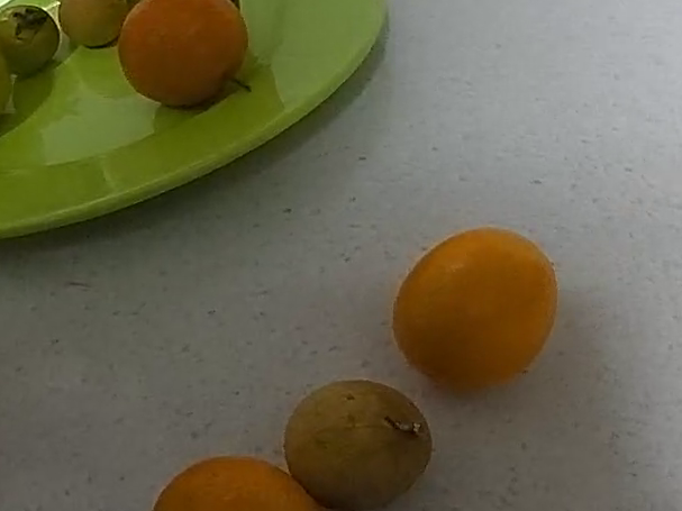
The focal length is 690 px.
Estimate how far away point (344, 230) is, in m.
0.181
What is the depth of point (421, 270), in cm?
13.9
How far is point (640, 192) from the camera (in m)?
0.170
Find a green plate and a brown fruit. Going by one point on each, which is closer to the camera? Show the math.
Green plate: pixel (300, 69), depth ≈ 19.9 cm
Brown fruit: pixel (358, 444), depth ≈ 12.2 cm
Depths: 12.2 < 19.9
Answer: brown fruit
